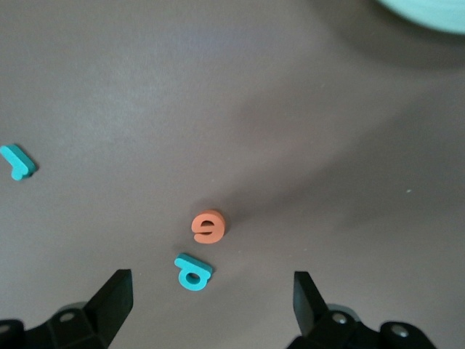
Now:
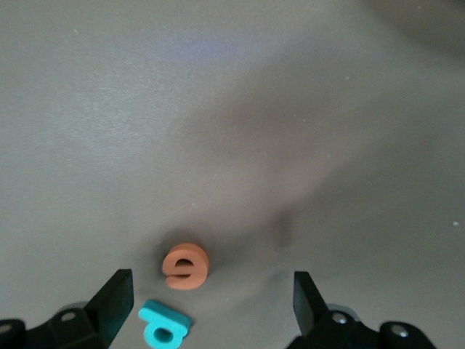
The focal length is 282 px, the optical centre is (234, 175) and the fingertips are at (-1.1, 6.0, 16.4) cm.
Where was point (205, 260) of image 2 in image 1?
[222, 221]
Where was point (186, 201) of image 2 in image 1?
[207, 178]
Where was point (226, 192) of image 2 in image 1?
[237, 171]
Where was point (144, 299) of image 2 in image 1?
[178, 253]
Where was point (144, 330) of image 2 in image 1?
[179, 274]
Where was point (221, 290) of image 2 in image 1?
[235, 244]
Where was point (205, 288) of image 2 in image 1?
[223, 242]
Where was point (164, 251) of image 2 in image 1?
[193, 215]
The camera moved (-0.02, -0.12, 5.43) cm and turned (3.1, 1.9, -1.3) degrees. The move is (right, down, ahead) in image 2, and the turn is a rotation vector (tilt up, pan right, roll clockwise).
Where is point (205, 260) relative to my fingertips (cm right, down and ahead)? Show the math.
Same point in image 1: (222, 221)
Lens distortion: small
Corrected for the turn = (222, 221) rotated by (-3.1, -1.9, 1.3) degrees = (211, 237)
Parallax in y = 237 - 260 = -23 px
Pixels from centre = 237 - 175 = 62 px
Depth = (focal length * move down - pixels from centre * move ahead) / parallax = (282 * (-0.12) - 62 * 5.43) / (-23) = (-33.84 - 336.66) / (-23) = -370.5 / (-23) = 16.1 cm
Right of the camera = (x - centre x) * depth / focal length = (205 - 234) * 16.1 / 282 = -1.7 cm
Down from the camera = (y - centre y) * depth / focal length = (260 - 175) * 16.1 / 282 = 4.9 cm
Offset = (right, down, depth) - fingertips = (-1.7, 4.9, 16.1) - (-1.1, 6.0, 16.4) = (-0.6, -1.1, -0.3) cm
Between the fingers? maybe
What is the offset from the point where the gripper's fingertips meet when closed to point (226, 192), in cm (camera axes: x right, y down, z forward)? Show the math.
Same point in image 1: (237, 171)
Lens distortion: small
Corrected for the turn = (237, 171) rotated by (-3.1, -1.9, 1.3) degrees = (228, 186)
Parallax in y = 186 - 192 = -6 px, too small to triangulate
Depth: about 15.2 cm
Right of the camera = (x - centre x) * depth / focal length = (226 - 234) * 15.2 / 282 = -0.4 cm
Down from the camera = (y - centre y) * depth / focal length = (192 - 175) * 15.2 / 282 = 0.9 cm
Offset = (right, down, depth) - fingertips = (-0.4, 0.9, 15.2) - (-1.1, 6.0, 16.4) = (0.7, -5.1, -1.2) cm
Between the fingers? no
